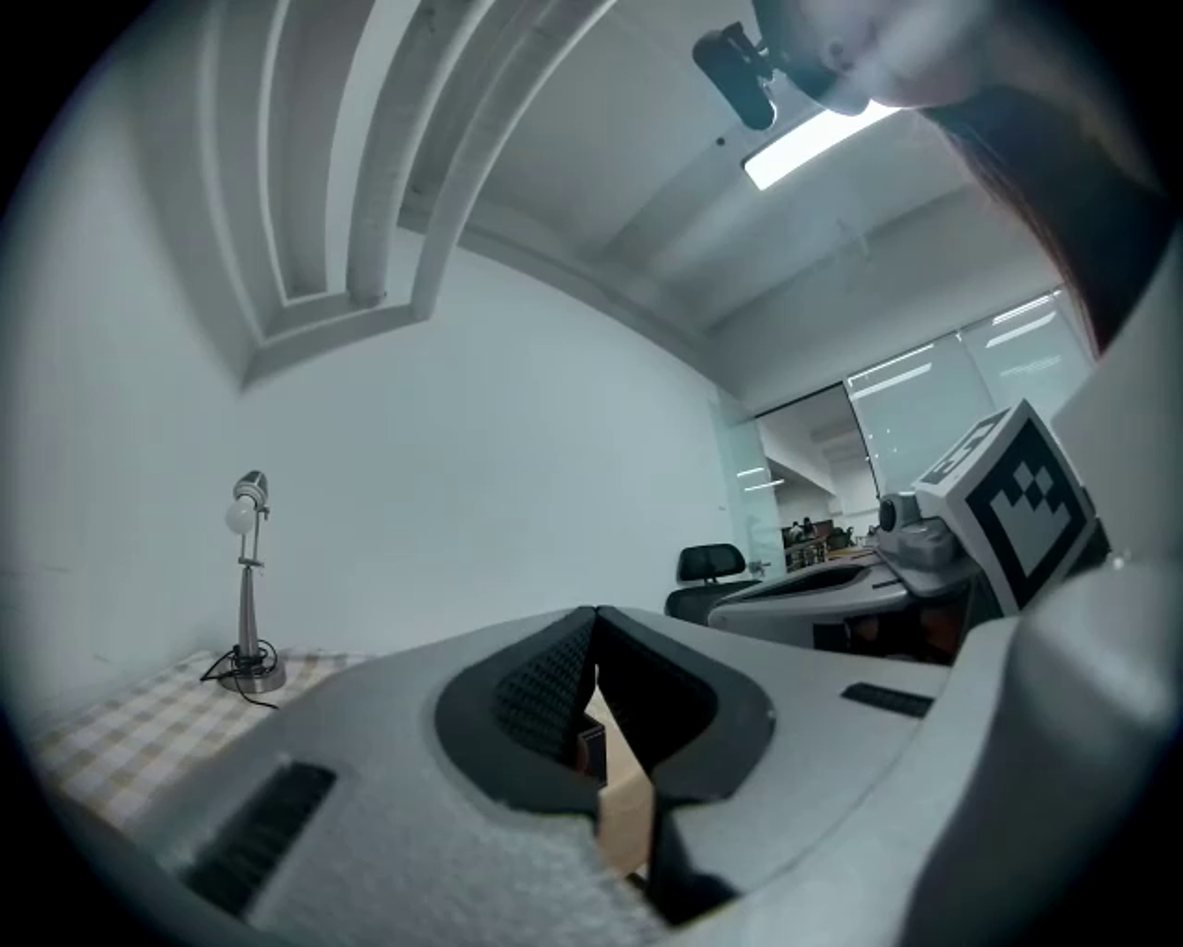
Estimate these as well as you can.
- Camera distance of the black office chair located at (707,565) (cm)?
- 135.3 cm
